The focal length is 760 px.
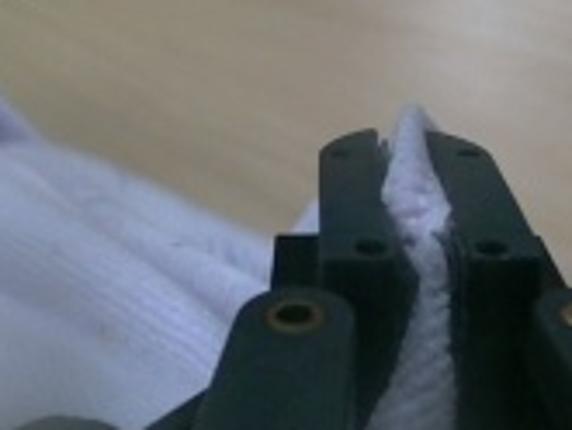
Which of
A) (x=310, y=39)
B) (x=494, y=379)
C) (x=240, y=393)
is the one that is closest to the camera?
(x=240, y=393)

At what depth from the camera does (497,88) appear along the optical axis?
1.301 feet

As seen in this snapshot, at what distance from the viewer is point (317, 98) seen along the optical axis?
0.42 meters

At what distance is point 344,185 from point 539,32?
363 millimetres

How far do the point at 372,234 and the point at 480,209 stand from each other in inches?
0.62

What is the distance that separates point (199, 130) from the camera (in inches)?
16.75

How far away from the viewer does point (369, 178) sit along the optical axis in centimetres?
10.6

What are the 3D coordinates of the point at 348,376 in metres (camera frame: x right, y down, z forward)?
(0.005, 0.013, 0.065)

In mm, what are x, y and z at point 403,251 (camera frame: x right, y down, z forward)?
(14, 4, 89)

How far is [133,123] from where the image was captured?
44.4 cm

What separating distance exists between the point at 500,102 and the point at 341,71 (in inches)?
3.83

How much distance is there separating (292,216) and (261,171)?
0.127 ft

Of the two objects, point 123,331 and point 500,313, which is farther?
point 123,331

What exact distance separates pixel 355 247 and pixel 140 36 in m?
0.46

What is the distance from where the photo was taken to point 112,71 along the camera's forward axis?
1.603 ft

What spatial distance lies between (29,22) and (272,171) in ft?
0.90

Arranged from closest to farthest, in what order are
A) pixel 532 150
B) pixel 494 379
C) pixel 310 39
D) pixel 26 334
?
pixel 494 379
pixel 26 334
pixel 532 150
pixel 310 39

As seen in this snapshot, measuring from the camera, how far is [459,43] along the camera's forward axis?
1.412 feet

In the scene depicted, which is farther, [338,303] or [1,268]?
[1,268]

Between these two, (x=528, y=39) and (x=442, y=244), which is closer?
(x=442, y=244)

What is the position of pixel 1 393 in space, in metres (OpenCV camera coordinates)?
(-0.061, 0.038, 0.169)

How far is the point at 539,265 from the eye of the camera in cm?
8.2

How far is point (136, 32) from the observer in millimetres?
514
